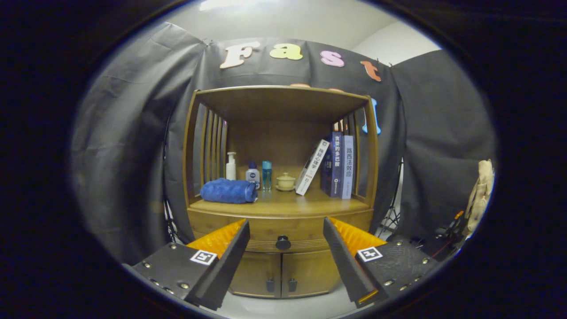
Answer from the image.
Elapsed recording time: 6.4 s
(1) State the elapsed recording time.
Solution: 6.4 s
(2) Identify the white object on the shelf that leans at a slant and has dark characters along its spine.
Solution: A book
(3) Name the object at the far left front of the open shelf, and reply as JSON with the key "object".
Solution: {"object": "rolled blue towel"}
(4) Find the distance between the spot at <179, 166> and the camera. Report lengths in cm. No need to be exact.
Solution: 62
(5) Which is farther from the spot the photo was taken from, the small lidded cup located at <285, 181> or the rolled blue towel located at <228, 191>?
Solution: small lidded cup
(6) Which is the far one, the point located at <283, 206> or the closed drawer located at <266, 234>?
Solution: point located at <283, 206>
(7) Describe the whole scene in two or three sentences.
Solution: A wooden cabinet with an open shelf stands in front of black cloth, with bottles, a towel, a small lidded pot and several books on the shelf. Colourful letters are fixed to the cloth above it. Two gripper jaws reach in from the bottom of the view.
